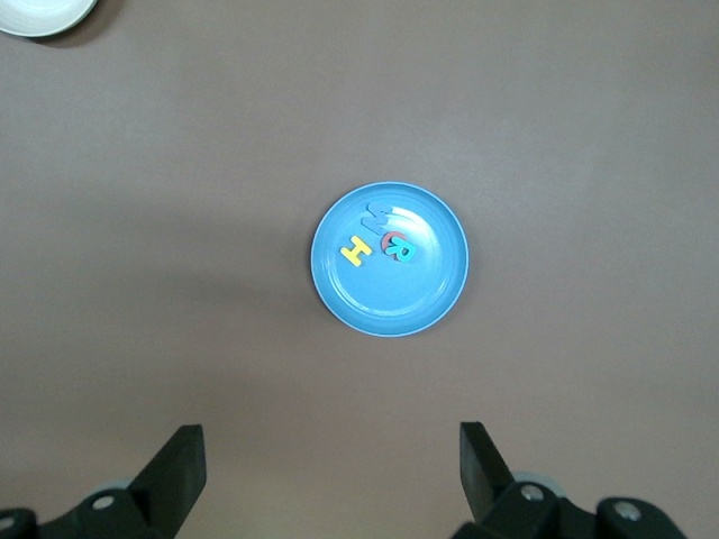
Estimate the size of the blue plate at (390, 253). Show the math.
Actual span ~ 19.7 cm
Opposite edges: (311, 259), (467, 259)
Span in pixels = 467 - 311 = 156 px
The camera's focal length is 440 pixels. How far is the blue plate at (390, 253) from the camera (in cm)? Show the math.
Depth = focal length * actual span / span in pixels = 440 * 19.7 / 156 = 55.6 cm
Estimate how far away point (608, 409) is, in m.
0.590
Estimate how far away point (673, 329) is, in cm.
56.8
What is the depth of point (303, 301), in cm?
58.4
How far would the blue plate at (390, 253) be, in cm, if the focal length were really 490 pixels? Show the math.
Depth = focal length * actual span / span in pixels = 490 * 19.7 / 156 = 61.9 cm
